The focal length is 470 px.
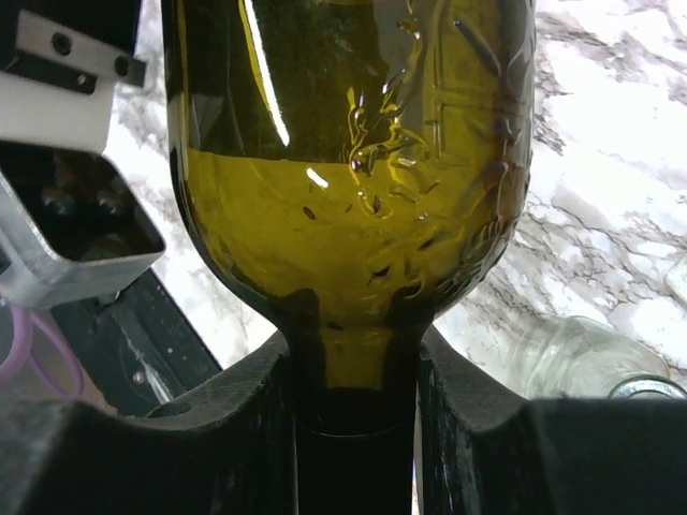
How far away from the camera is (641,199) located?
1.232 ft

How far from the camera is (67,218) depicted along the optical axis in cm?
13.2

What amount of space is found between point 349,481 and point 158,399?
43.2 centimetres

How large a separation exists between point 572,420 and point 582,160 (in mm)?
420

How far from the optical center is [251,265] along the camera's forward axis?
9.7 centimetres

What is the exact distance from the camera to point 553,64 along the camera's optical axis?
0.41m

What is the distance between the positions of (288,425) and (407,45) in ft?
0.28

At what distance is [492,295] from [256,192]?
0.35 metres

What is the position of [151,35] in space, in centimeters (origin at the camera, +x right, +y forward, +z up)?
(-21.9, 55.1, 25.5)

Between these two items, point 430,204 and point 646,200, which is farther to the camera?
point 646,200

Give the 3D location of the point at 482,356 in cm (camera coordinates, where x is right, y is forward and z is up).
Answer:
(12.3, 40.1, -8.7)

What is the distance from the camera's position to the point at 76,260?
0.13 metres

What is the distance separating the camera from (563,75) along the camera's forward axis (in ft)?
1.33

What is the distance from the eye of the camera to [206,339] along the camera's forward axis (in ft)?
1.60

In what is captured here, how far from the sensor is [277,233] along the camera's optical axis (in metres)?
0.09

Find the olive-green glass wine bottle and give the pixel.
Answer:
(352, 215)

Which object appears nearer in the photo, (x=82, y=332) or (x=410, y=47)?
(x=410, y=47)
